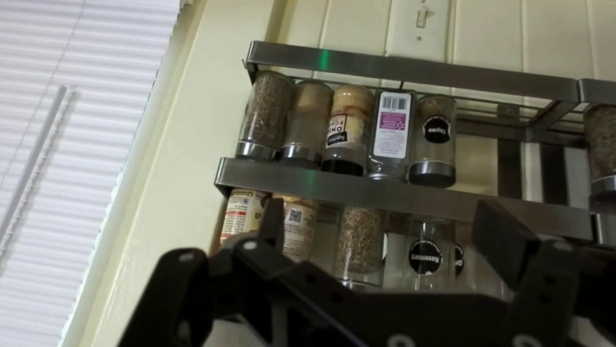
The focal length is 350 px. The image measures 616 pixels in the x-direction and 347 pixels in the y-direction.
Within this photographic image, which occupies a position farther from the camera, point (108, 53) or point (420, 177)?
point (108, 53)

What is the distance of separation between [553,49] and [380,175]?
1.027 feet

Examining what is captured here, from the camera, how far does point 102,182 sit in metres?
0.46

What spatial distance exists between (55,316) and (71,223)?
0.359 feet

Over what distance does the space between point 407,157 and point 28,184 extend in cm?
48.1

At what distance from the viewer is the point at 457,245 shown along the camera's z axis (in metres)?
0.31

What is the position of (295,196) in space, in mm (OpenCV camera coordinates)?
(-13, 18, 297)

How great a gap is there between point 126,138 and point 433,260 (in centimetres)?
42.2

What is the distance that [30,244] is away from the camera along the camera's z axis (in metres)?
0.44

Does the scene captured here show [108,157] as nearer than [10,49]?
Yes

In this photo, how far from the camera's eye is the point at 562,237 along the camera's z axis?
27.8cm

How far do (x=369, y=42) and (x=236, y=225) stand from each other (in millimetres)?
307

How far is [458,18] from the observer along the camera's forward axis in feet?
1.56

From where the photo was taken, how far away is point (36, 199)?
1.501ft

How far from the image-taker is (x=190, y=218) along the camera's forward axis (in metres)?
0.34

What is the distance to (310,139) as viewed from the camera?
35.2 cm

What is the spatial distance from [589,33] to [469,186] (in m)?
0.28

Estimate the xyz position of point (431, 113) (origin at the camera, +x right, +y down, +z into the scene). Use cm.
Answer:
(11.8, -6.1, 34.6)

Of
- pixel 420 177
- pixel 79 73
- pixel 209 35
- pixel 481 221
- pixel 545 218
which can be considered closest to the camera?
pixel 481 221

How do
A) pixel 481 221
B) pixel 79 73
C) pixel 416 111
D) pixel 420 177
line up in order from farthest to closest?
pixel 79 73 → pixel 416 111 → pixel 420 177 → pixel 481 221

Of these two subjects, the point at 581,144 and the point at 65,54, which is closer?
the point at 581,144

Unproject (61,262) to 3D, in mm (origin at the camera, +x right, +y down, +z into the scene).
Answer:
(-304, 107, 431)

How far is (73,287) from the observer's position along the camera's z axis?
42.2cm
